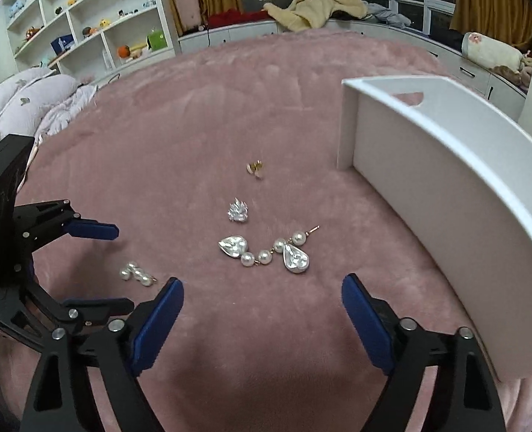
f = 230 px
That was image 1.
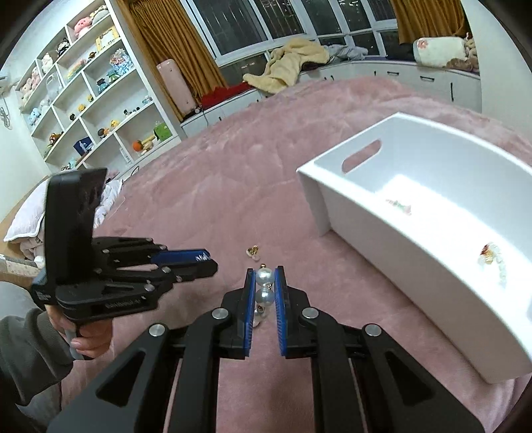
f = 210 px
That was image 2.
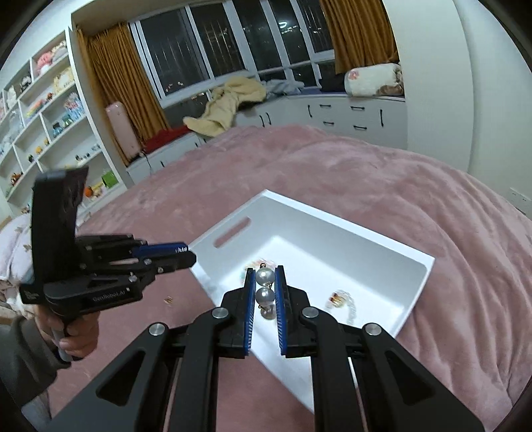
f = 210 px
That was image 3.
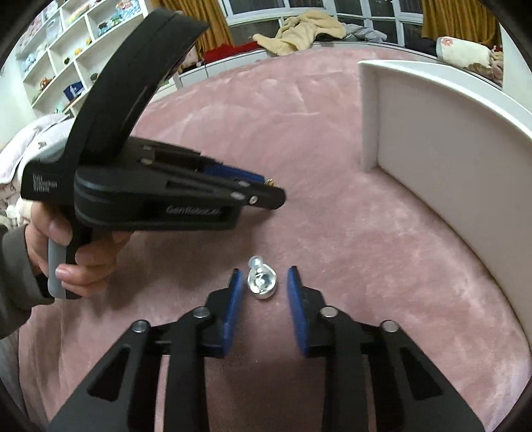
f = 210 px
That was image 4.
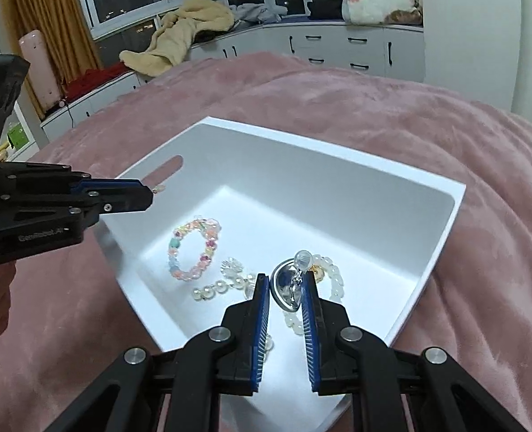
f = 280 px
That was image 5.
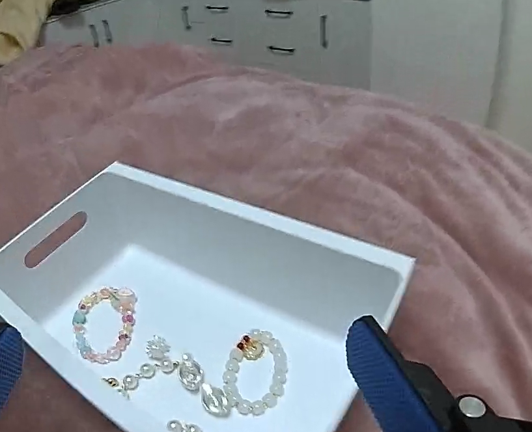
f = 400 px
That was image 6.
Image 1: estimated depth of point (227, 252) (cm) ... 18.7
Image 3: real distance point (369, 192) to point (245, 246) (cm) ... 28.6
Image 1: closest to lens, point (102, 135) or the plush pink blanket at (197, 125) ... plush pink blanket at (197, 125)
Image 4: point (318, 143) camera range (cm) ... 19.4
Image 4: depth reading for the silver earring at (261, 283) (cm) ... 11.8
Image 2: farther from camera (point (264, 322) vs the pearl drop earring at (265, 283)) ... point (264, 322)
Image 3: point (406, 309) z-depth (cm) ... 20.3
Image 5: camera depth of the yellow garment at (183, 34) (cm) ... 157.7
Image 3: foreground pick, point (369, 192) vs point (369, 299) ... point (369, 299)
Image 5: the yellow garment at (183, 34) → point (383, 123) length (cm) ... 182.8
